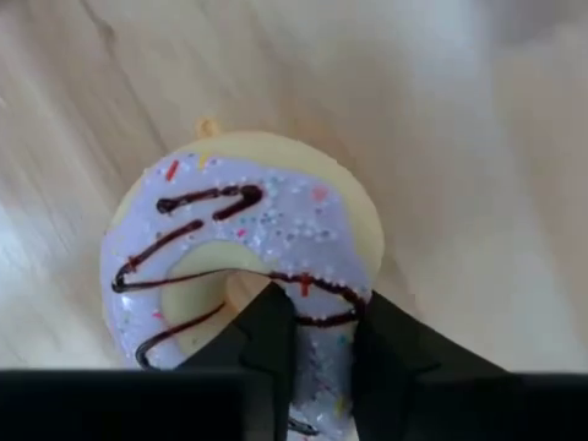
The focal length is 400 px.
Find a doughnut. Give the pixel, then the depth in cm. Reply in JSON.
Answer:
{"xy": [241, 245], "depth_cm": 8.7}

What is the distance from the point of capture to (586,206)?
4.58 inches

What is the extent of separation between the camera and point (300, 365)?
0.282ft

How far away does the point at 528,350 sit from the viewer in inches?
5.26

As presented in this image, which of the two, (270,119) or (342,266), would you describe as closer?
(342,266)

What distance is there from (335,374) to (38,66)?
0.447 ft

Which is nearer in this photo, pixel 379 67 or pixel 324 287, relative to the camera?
pixel 324 287

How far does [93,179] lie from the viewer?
0.462 ft

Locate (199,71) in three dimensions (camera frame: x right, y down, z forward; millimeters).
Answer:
(-30, -46, 122)

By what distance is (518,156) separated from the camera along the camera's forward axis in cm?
11.5

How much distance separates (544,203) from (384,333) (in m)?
0.08

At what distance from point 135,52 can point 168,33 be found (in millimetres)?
13

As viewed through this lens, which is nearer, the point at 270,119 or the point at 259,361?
the point at 259,361

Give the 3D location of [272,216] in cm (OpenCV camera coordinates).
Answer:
(-0.5, -0.1, 8.5)

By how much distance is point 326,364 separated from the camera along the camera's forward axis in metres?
0.09

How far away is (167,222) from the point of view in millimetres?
91

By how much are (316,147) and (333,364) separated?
66 millimetres

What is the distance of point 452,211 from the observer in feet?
0.40
